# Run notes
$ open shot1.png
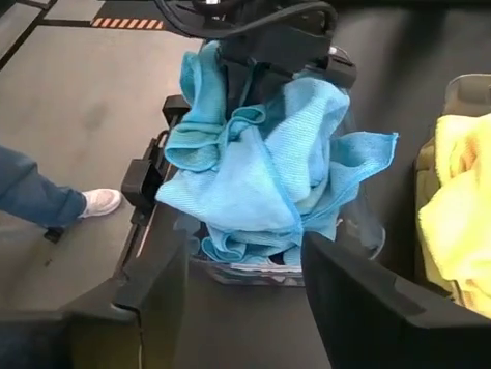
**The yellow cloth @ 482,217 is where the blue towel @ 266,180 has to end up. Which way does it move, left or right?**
Right.

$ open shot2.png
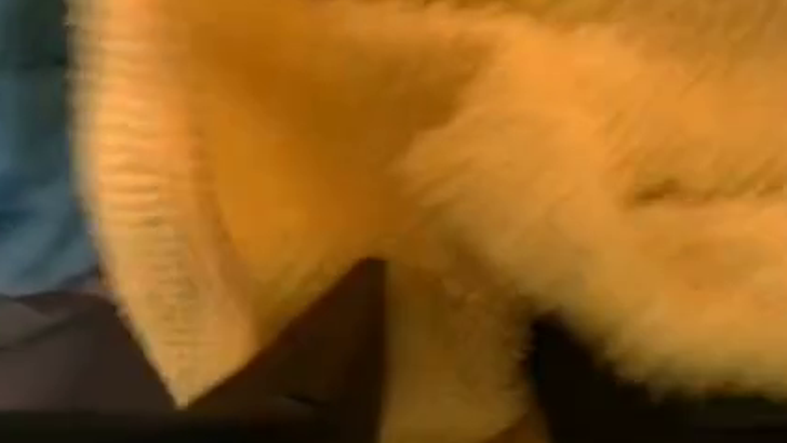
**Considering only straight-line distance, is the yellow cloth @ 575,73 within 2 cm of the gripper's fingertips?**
No.

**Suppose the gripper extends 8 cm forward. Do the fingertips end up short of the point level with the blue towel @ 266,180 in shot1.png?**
Yes.

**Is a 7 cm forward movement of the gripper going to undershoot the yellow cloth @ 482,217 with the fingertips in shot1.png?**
Yes.

